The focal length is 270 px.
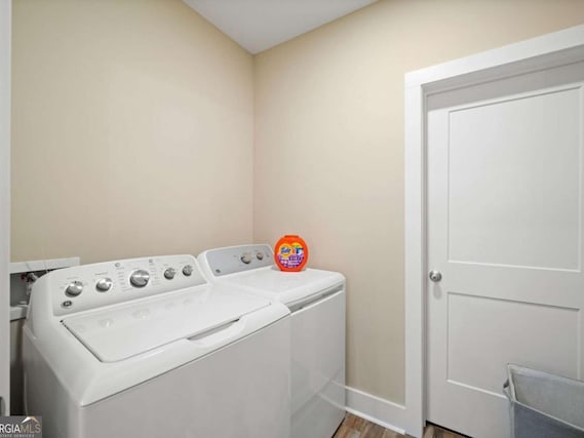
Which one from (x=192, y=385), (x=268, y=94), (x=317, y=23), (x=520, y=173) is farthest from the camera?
(x=268, y=94)

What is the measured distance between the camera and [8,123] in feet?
1.69

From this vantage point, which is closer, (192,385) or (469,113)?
(192,385)

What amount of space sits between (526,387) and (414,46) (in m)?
1.83

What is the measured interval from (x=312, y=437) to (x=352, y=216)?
1.19 m

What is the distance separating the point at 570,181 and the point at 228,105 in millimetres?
2018

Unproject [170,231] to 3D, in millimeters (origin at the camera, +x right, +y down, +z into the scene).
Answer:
(-709, 72, 1648)

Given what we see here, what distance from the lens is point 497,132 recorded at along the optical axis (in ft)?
4.51

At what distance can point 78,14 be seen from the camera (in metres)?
1.29

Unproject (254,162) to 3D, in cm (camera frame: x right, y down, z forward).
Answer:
(-30, -45, 221)

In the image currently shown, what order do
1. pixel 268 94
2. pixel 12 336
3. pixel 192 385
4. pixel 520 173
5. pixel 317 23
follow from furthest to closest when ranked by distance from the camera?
pixel 268 94
pixel 317 23
pixel 520 173
pixel 12 336
pixel 192 385

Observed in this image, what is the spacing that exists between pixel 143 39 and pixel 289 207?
4.18ft

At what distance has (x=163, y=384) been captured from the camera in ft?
2.38

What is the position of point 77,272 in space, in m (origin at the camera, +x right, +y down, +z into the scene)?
(-0.81, 0.20, 1.08)

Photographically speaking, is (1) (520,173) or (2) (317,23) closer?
(1) (520,173)

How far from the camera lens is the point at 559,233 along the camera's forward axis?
1245 mm

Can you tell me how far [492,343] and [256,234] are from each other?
5.41 ft

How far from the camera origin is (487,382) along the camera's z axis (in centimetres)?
141

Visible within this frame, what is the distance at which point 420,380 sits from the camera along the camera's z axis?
150cm

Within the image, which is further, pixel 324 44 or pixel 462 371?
pixel 324 44

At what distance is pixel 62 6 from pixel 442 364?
258cm

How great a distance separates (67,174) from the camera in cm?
127

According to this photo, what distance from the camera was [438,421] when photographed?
154 cm
